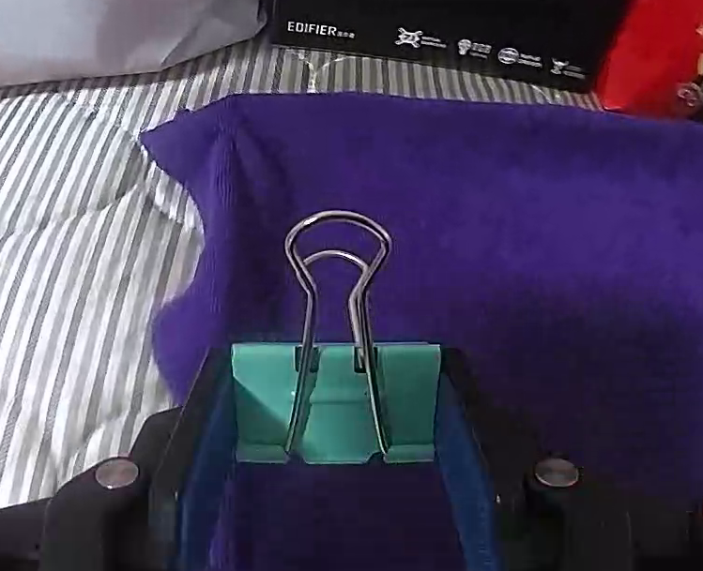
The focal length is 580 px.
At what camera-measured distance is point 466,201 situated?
0.875ft

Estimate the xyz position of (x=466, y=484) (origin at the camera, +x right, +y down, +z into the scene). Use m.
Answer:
(0.019, 0.033, 0.090)

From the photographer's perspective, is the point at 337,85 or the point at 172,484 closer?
the point at 172,484

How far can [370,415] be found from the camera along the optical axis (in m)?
0.114

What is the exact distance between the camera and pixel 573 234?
0.871 feet

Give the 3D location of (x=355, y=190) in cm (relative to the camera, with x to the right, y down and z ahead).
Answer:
(0.2, -4.2, 25.6)

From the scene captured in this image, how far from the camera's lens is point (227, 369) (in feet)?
0.366

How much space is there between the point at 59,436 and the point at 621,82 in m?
0.362

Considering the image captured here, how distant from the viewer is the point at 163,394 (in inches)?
7.95

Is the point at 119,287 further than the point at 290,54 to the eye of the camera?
No

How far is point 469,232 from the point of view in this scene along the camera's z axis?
25.6cm

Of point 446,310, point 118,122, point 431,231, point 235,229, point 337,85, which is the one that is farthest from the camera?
point 337,85

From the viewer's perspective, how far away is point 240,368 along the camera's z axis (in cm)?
11.3

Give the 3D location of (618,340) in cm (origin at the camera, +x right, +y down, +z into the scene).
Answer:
(11.8, 2.7, 23.6)

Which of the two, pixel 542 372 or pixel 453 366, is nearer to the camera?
pixel 453 366

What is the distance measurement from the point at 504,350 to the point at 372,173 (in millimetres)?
99

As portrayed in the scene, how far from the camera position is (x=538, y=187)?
0.910 ft

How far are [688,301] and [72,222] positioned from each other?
0.972 feet

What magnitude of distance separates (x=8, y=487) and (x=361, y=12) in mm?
293

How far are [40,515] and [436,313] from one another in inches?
6.98

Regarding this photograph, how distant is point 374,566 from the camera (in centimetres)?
17.0

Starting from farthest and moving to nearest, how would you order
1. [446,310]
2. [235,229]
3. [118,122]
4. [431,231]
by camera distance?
[118,122] → [431,231] → [446,310] → [235,229]

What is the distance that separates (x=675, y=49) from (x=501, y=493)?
32.5cm
